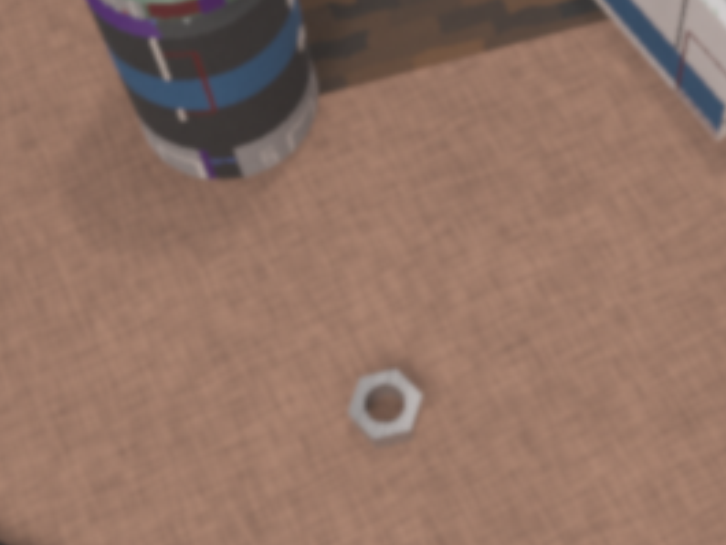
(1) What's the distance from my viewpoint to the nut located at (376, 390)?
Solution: ~0.574 m
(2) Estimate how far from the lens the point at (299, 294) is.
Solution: ~0.605 m
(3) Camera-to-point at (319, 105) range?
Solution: ~0.643 m
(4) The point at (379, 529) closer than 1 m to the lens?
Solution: yep
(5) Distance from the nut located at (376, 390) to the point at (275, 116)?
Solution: ~0.121 m
